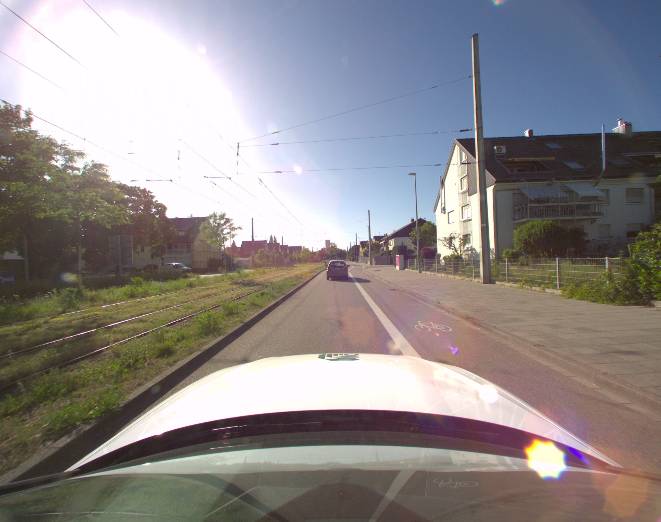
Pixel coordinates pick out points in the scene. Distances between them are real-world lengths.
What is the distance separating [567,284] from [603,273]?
125cm

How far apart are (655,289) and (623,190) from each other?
69.9ft

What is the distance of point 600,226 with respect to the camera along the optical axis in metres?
19.7

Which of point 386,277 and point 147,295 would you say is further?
point 386,277

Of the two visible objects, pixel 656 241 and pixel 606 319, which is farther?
pixel 656 241

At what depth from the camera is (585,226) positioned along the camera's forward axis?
19.7 metres

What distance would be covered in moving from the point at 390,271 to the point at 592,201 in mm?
15916

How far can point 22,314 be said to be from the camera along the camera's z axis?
7763mm

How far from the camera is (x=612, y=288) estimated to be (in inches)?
263

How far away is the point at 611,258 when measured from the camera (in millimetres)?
6789

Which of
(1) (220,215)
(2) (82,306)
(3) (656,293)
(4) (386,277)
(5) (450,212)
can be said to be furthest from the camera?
(5) (450,212)

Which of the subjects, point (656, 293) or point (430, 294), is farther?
point (430, 294)

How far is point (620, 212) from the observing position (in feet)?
64.3

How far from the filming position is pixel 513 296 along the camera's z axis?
8.22 metres

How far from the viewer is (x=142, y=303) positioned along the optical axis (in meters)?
9.57

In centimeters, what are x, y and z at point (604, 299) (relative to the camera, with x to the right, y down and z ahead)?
(721, 107, 662)

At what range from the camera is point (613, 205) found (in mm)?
19591

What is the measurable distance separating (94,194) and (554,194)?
27.3m

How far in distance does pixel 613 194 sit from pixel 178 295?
3136 cm

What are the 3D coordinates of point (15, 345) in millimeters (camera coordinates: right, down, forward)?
(-6350, 1684, 4910)

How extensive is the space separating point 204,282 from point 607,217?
31.7m

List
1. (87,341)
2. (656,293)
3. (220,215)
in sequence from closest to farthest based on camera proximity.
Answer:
(87,341) < (656,293) < (220,215)

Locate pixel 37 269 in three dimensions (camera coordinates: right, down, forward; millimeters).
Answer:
(-28754, 987, 23885)
